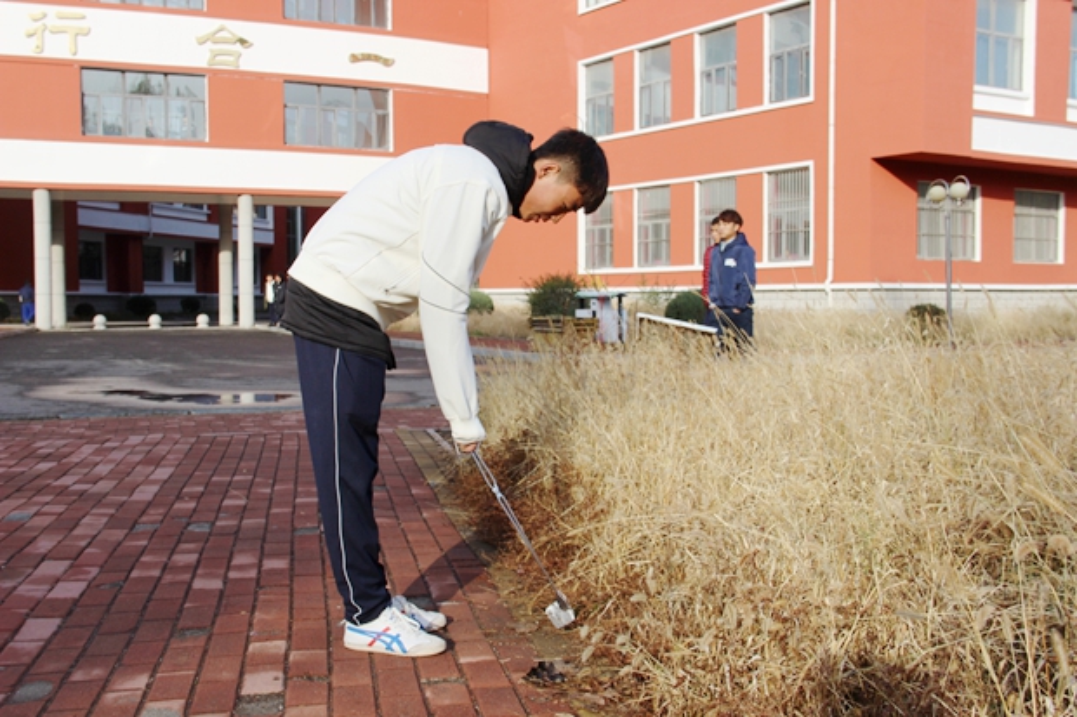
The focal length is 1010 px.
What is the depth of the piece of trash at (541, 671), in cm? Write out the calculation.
Edge pixels: (523, 676), (565, 676)
Actual span ≈ 13.4 cm
Apparent span = 565 - 523 = 42 px
Depth = focal length · actual span / apparent span = 1010 · 13.4 / 42 = 322.2 cm
